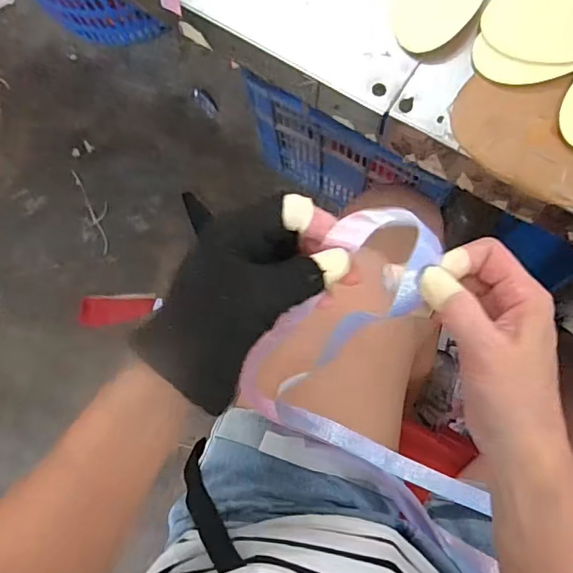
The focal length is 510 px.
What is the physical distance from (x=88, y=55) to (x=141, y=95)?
0.639ft

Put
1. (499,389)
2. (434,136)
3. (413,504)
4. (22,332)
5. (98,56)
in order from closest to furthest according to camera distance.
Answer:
(499,389), (434,136), (413,504), (22,332), (98,56)

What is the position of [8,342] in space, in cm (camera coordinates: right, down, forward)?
(-58.1, 12.5, 110.5)

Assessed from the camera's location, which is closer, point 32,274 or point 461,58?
point 461,58

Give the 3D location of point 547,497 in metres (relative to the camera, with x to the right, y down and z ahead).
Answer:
(0.137, 0.111, 0.250)

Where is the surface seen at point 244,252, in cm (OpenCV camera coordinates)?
(-2.1, -1.6, 26.9)

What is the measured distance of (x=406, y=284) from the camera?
0.284 meters

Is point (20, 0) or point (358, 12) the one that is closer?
point (358, 12)

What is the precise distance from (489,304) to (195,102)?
3.373 feet

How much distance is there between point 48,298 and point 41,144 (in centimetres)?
35.4

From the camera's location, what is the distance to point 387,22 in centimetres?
39.0

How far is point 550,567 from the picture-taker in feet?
0.829

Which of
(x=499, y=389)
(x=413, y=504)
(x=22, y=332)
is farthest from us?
(x=22, y=332)

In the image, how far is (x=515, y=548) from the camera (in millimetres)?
266

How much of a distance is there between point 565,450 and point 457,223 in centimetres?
87.3

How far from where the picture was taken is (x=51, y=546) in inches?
10.15

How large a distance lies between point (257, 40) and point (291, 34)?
0.087 feet

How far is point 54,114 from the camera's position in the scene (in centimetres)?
119.9

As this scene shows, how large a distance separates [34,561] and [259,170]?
101.0cm

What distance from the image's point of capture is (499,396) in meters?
0.249

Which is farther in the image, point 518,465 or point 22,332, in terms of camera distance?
point 22,332

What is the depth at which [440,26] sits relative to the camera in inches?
14.82

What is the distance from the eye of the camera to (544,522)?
0.252 meters
